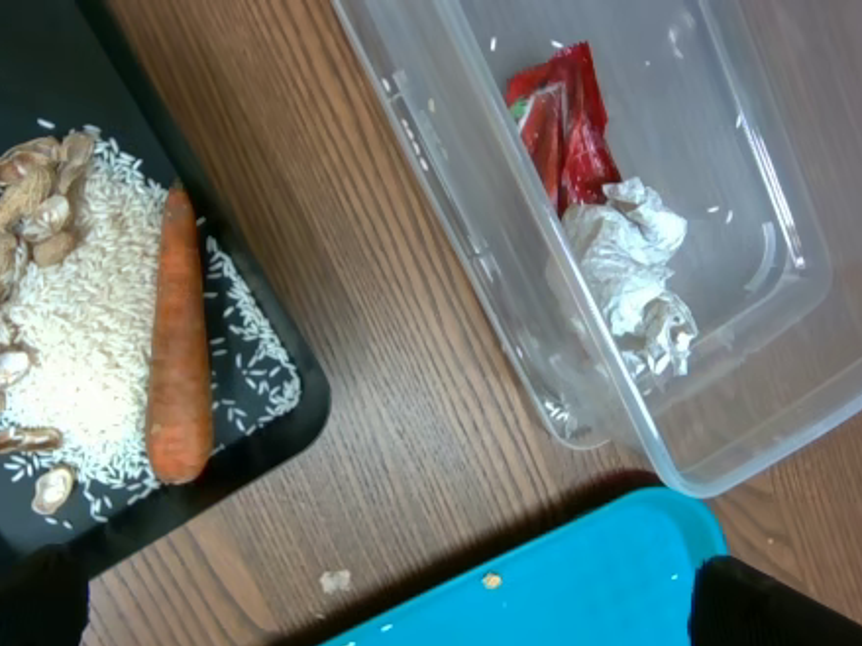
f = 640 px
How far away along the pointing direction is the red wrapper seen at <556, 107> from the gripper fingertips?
23.9 centimeters
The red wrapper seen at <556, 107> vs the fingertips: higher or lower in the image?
Higher
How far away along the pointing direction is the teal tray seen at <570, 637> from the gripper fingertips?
17.9 centimeters
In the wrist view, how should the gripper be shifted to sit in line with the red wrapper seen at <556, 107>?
Right by 7.5 centimeters; up by 4.7 centimeters
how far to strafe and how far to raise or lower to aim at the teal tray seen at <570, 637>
Right by 9.9 centimeters; down by 22.5 centimeters
